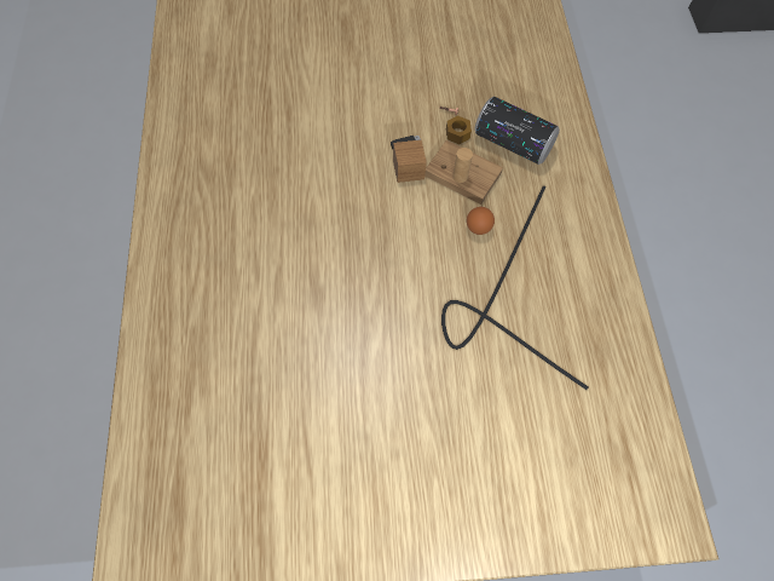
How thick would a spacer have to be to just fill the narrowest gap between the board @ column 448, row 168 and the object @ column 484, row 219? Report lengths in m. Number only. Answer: 0.02
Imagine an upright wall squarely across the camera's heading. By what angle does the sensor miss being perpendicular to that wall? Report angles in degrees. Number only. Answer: 26
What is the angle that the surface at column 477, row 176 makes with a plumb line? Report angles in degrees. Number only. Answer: 90
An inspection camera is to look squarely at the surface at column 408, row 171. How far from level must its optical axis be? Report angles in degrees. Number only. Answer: 1
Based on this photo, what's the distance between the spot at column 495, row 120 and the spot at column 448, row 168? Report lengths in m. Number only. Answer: 0.11
